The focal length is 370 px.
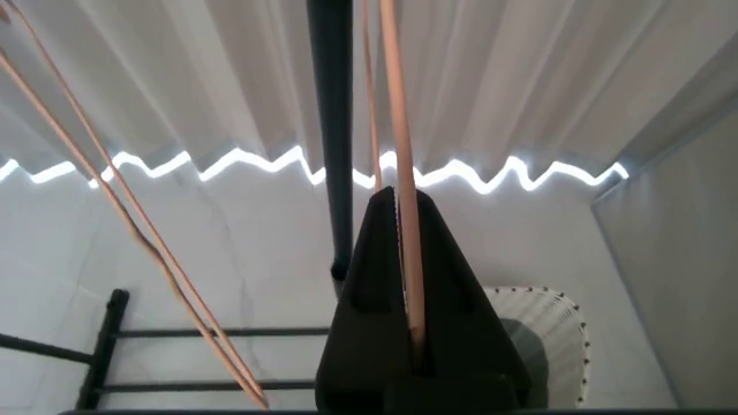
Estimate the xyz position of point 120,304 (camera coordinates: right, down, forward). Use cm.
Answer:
(-73.7, 28.6, 109.9)

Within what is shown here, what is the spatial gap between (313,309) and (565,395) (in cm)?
69.9

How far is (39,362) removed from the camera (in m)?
1.032

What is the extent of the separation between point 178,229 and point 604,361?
1.386 m

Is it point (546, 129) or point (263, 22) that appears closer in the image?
point (263, 22)

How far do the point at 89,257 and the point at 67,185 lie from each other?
0.976ft

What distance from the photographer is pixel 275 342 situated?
1.080 metres

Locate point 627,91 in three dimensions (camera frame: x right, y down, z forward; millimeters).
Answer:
(713, -322, 1004)

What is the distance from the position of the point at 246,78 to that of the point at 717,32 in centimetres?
113.9

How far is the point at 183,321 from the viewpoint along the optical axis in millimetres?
1098

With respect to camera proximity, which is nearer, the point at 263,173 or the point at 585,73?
the point at 585,73

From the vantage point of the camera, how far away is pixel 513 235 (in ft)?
4.125

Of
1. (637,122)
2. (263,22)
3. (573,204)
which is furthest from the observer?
(573,204)

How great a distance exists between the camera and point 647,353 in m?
1.095

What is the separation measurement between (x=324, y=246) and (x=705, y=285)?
1.059m

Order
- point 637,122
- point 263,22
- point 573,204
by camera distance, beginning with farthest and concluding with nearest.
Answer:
point 573,204, point 637,122, point 263,22

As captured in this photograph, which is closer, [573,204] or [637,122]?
[637,122]

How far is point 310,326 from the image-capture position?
1105mm

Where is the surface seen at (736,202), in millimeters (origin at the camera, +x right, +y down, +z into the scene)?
(910, -18, 905)

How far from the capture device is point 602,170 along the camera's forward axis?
1303mm

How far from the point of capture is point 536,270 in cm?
121.2

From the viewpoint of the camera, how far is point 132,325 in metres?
1.093

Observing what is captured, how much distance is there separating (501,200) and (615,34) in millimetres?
599
